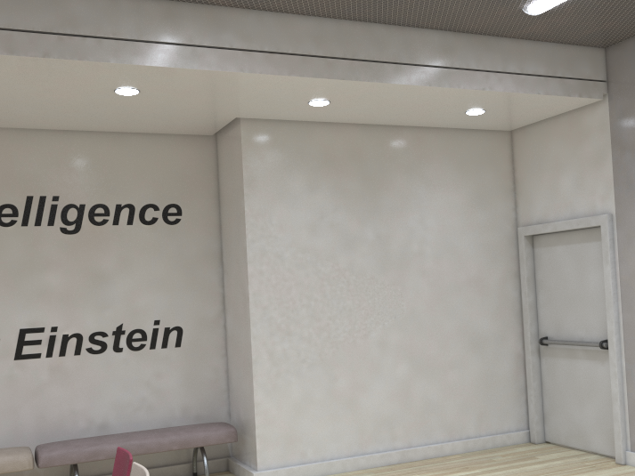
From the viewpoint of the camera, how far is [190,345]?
26.8 ft

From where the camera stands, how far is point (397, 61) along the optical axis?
21.8ft

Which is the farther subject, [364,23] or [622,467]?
[622,467]

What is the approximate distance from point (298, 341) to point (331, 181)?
64.8 inches

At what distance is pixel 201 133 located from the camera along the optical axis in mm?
8291

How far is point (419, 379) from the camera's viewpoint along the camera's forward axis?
8.22 meters

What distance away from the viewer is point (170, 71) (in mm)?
6000

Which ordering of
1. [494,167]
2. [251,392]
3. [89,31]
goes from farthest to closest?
1. [494,167]
2. [251,392]
3. [89,31]

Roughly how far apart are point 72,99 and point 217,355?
3.02 m

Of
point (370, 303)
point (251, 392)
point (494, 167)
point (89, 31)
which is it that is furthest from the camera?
point (494, 167)

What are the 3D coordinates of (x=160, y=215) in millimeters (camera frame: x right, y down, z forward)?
(-1598, -225, 8178)

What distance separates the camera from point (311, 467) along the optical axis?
299 inches

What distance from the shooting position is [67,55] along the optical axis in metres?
5.62

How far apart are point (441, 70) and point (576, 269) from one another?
269 cm

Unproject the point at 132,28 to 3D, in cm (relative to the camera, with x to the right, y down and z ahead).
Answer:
(-133, -150, 581)

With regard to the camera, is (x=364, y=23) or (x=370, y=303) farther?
(x=370, y=303)

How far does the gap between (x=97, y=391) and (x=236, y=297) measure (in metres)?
1.62

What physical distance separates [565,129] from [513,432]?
334cm

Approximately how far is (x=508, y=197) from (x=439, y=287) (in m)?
1.37

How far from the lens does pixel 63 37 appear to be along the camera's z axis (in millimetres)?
5619

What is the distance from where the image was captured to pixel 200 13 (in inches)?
237

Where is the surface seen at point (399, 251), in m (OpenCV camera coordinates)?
(0.86, 0.14, 8.24)

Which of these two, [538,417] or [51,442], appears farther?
[538,417]
